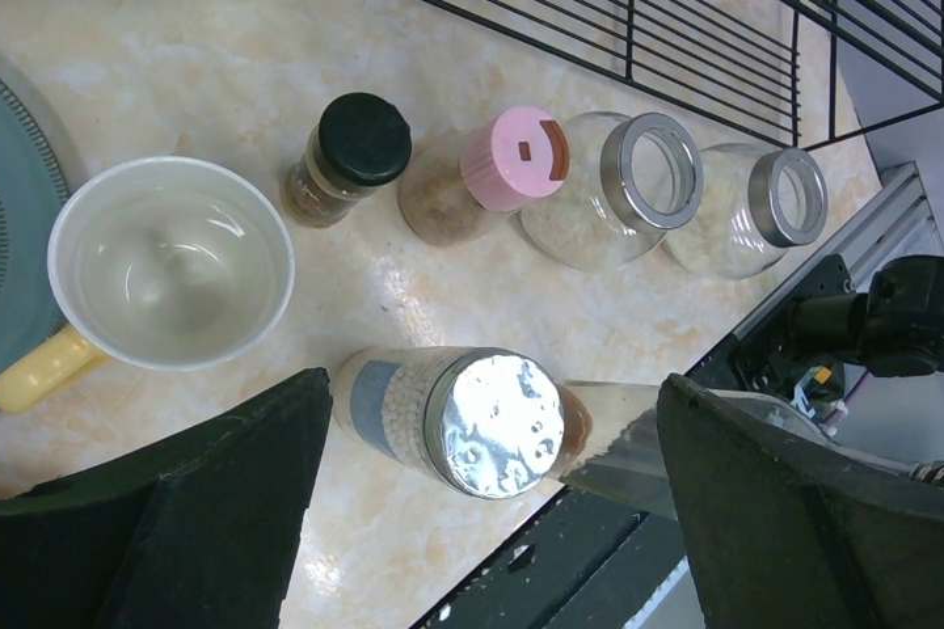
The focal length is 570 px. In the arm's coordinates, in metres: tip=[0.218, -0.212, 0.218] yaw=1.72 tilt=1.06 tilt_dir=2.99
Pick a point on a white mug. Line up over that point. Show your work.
White mug: pixel (164, 262)
Going straight down, the gripper lands at: (321, 382)
Offset right in the image ≈ -0.084 m
Offset up in the image ≈ 0.061 m
Image right, in the arm's axes = (cos(yaw), sin(yaw)) = (cos(1.72), sin(1.72)) = (-0.149, 0.989)
Image up, in the arm's axes = (-sin(yaw), cos(yaw)) = (-0.989, -0.149)
Move = offset right × image right + offset up × image up = -0.084 × (-0.149, 0.989) + 0.061 × (-0.989, -0.149) = (-0.048, -0.092) m
Goal = tip + move = (0.218, -0.212) + (-0.048, -0.092) = (0.170, -0.304) m
Length of the move = √((-0.048)² + (-0.092)²) = 0.104 m
Lined up to begin with (within 0.02 m)? 0.104 ≥ 0.02, so no
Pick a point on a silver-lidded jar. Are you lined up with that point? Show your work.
Silver-lidded jar: pixel (473, 417)
Going straight down, the gripper lands at: (321, 382)
Offset right in the image ≈ 0.025 m
Offset up in the image ≈ -0.012 m
Image right, in the arm's axes = (cos(yaw), sin(yaw)) = (cos(1.72), sin(1.72)) = (-0.149, 0.989)
Image up, in the arm's axes = (-sin(yaw), cos(yaw)) = (-0.989, -0.149)
Move = offset right × image right + offset up × image up = 0.025 × (-0.149, 0.989) + (-0.012) × (-0.989, -0.149) = (0.008, 0.027) m
Goal = tip + move = (0.218, -0.212) + (0.008, 0.027) = (0.226, -0.185) m
Length of the move = √(0.008² + 0.027²) = 0.028 m
Lined up (within 0.02 m)? 0.028 ≥ 0.02, so no
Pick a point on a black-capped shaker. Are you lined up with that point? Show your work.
Black-capped shaker: pixel (348, 156)
Going straight down, the gripper lands at: (321, 382)
Offset right in the image ≈ -0.015 m, after correcting for the viewing angle (in raw pixels, the point is right of the landing spot)
Offset up in the image ≈ 0.095 m
Image right, in the arm's axes = (cos(yaw), sin(yaw)) = (cos(1.72), sin(1.72)) = (-0.149, 0.989)
Image up, in the arm's axes = (-sin(yaw), cos(yaw)) = (-0.989, -0.149)
Move = offset right × image right + offset up × image up = -0.015 × (-0.149, 0.989) + 0.095 × (-0.989, -0.149) = (-0.092, -0.029) m
Goal = tip + move = (0.218, -0.212) + (-0.092, -0.029) = (0.126, -0.241) m
Length of the move = √((-0.092)² + (-0.029)²) = 0.096 m
Lined up (within 0.02 m)? 0.096 ≥ 0.02, so no
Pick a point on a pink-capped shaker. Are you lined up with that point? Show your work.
Pink-capped shaker: pixel (501, 163)
Going straight down, the gripper lands at: (321, 382)
Offset right in the image ≈ 0.058 m
Offset up in the image ≈ 0.105 m
Image right, in the arm's axes = (cos(yaw), sin(yaw)) = (cos(1.72), sin(1.72)) = (-0.149, 0.989)
Image up, in the arm's axes = (-sin(yaw), cos(yaw)) = (-0.989, -0.149)
Move = offset right × image right + offset up × image up = 0.058 × (-0.149, 0.989) + 0.105 × (-0.989, -0.149) = (-0.112, 0.042) m
Goal = tip + move = (0.218, -0.212) + (-0.112, 0.042) = (0.106, -0.170) m
Length of the move = √((-0.112)² + 0.042²) = 0.120 m
Lined up (within 0.02 m)? 0.120 ≥ 0.02, so no
